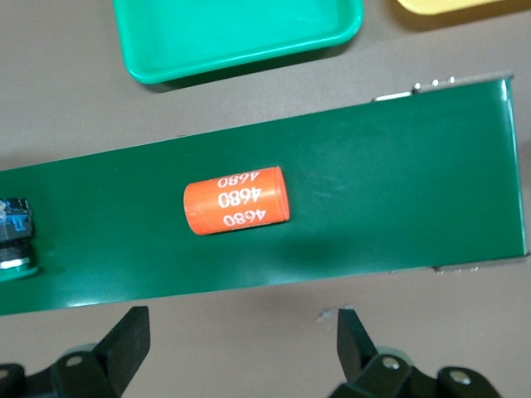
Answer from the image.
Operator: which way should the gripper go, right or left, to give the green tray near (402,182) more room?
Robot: left
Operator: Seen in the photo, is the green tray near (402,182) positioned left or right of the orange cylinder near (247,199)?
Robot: right
